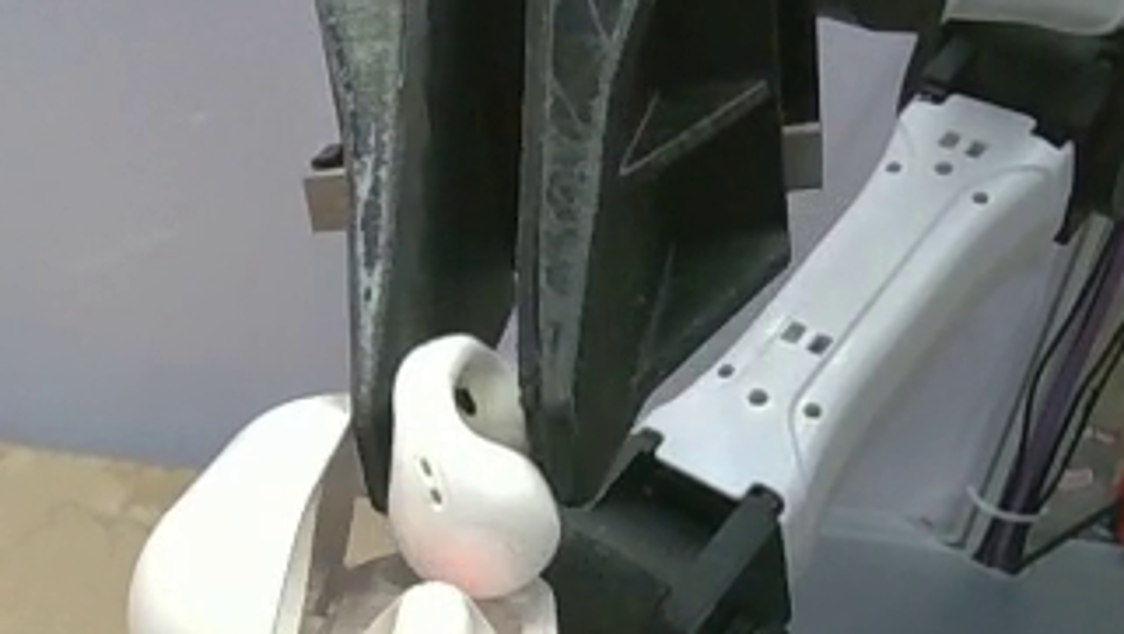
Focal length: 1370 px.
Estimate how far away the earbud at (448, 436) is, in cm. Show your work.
True size ≈ 2.5 cm
Edge pixels: (421, 349), (499, 596)
Size in the image = √((499 - 421)² + (596 - 349)²) = 259 px
Depth = focal length · true size / size in the image = 1370 · 2.5 / 259 = 13.2 cm
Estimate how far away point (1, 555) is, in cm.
60.3
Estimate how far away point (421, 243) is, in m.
0.14
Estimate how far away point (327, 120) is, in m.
0.66
